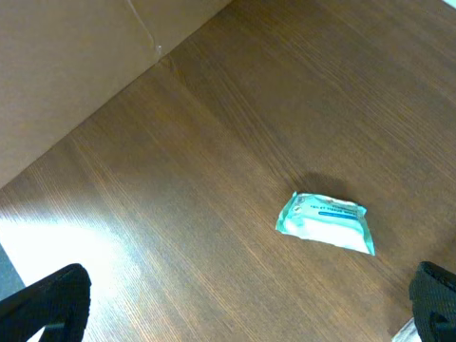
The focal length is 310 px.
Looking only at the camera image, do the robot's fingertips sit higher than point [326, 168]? no
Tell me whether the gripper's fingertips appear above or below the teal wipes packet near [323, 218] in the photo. below
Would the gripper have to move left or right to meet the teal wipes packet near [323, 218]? right
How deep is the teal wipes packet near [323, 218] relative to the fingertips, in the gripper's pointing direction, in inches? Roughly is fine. 10
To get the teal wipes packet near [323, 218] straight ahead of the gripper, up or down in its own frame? down
